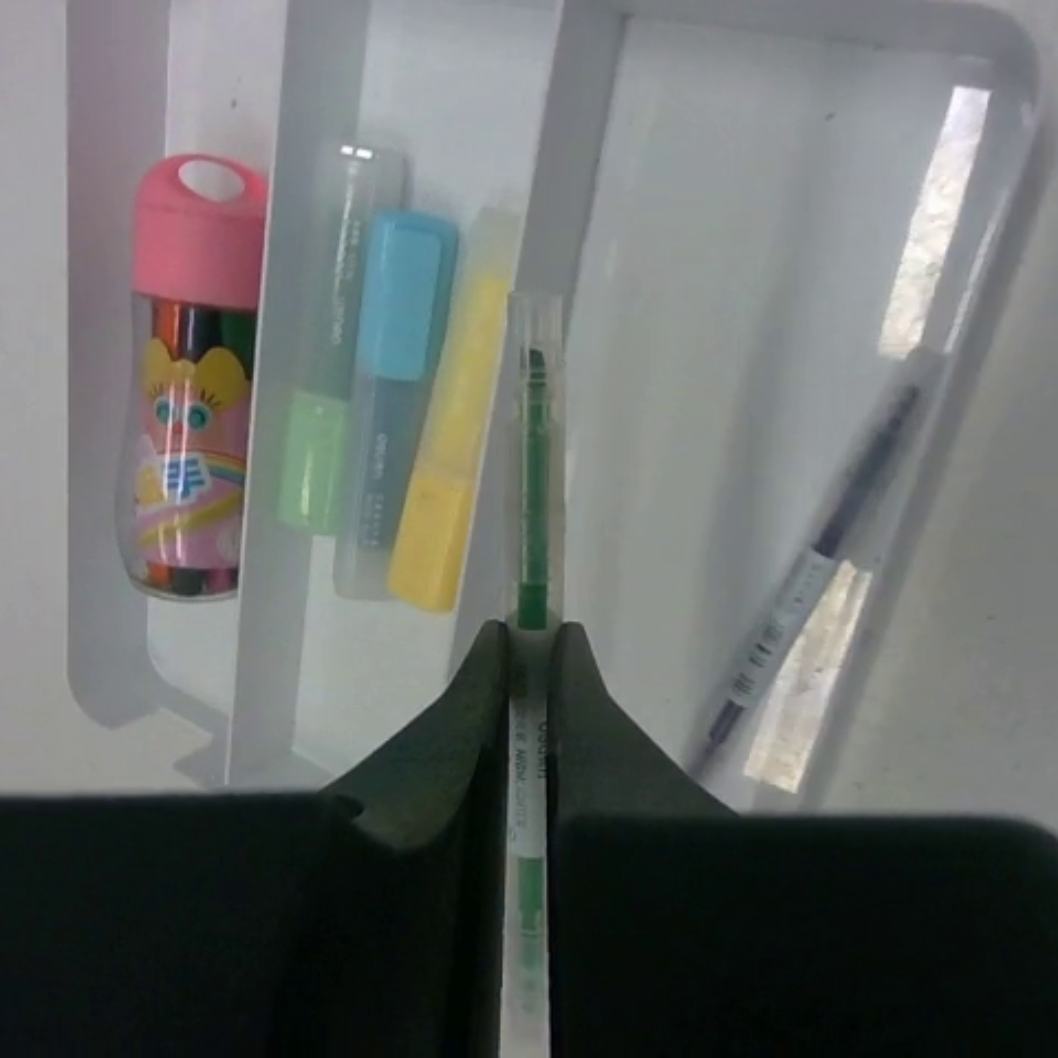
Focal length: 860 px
* **further back: the pen located at (812, 574) or the yellow highlighter located at (428, 552):** yellow highlighter
* **the yellow highlighter located at (428, 552) to the mint-green highlighter located at (360, 181) straight line (inches):** 4.3
* **the yellow highlighter located at (428, 552) longest dimension (inches):** 4.6
* **the mint-green highlighter located at (360, 181) depth value (inches):** 9.7
